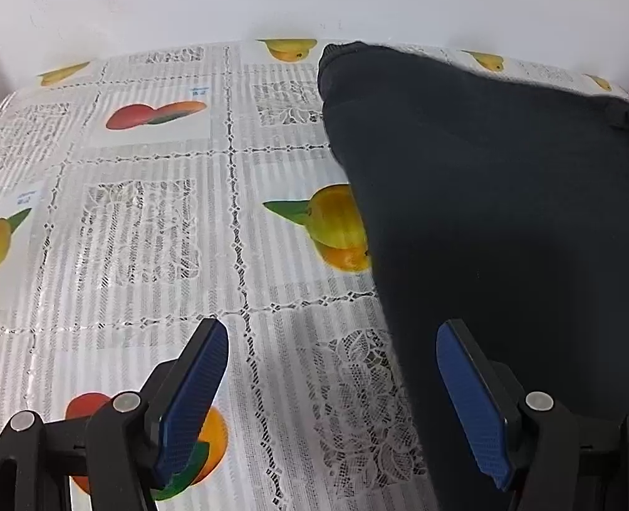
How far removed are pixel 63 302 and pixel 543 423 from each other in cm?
22.5

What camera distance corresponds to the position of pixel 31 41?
0.29 meters

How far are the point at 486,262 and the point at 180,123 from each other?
242 mm

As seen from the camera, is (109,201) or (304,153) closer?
(109,201)

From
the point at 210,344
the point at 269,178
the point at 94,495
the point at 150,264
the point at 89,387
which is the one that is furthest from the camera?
the point at 269,178

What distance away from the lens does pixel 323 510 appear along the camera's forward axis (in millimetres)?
143

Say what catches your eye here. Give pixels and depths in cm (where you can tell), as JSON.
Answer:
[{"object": "dark navy garment", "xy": [527, 230], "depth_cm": 18.3}, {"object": "ribbed cuff", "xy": [336, 64]}]

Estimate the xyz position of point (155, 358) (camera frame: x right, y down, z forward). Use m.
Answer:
(-0.080, 0.053, 0.177)

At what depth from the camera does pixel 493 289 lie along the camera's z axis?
0.17 m

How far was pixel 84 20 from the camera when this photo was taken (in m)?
0.30

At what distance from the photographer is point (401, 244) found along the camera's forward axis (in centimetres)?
18.1

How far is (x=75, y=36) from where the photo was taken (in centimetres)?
31.0

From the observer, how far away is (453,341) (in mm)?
102

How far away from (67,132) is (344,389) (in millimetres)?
289

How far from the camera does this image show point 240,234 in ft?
0.73

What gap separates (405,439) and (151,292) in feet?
0.49

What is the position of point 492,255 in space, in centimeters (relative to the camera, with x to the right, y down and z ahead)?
(8.7, 0.1, 17.5)

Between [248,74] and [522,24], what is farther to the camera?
[522,24]
